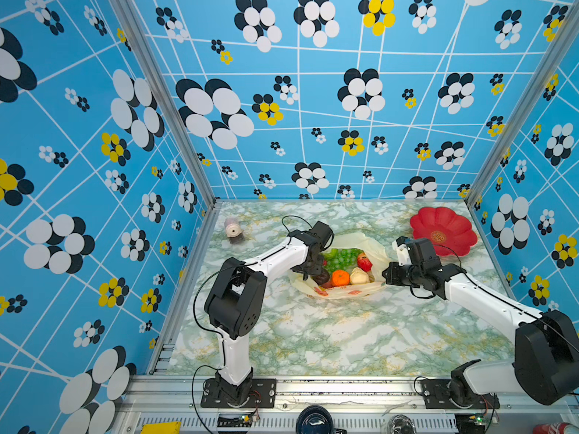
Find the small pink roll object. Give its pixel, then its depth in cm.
(233, 227), 102.9 cm
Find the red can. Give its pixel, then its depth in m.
(556, 427), 0.623 m
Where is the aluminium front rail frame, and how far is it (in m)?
(359, 407), 0.737 m
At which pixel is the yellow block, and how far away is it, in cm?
(164, 427), 69.5 cm
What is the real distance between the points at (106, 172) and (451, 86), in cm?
103.4
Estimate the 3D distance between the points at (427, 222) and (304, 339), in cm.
68.8
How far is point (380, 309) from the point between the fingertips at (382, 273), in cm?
12.7
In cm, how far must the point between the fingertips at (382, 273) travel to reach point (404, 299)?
13.3
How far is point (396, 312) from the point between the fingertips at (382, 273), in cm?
14.2
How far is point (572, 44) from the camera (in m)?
0.756
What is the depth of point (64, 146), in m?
0.583
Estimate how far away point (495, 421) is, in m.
0.698
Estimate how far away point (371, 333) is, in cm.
86.4
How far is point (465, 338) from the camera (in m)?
0.851
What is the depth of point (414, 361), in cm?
80.9
